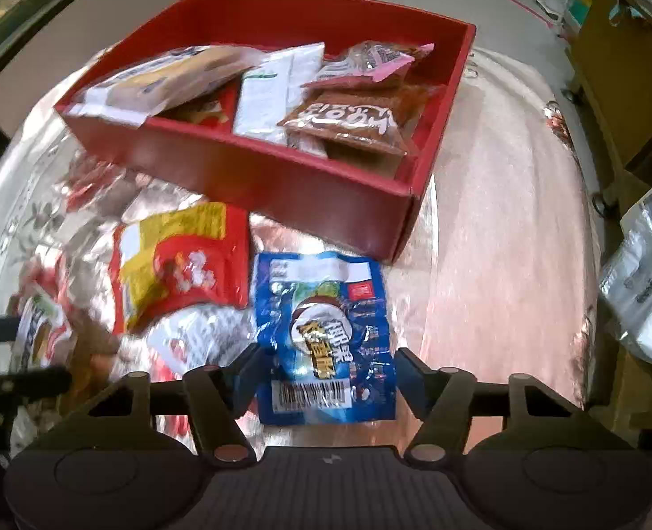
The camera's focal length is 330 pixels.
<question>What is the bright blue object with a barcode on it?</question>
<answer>It is a sealed plastic packet with a printed label.</answer>
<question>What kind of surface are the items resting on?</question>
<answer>They are on a table covered with a pinkish cloth and shiny clear plastic.</answer>
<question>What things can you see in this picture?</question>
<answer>There is an open box with several food packets in it, more packets lying on a covered table, and a black gripper in front.</answer>
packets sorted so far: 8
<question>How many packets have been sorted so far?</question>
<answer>8 packets</answer>
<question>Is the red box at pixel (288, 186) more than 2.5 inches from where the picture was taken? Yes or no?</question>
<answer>yes</answer>
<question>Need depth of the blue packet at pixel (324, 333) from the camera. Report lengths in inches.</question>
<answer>6.1 inches</answer>
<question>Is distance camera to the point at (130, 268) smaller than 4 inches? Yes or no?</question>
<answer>no</answer>
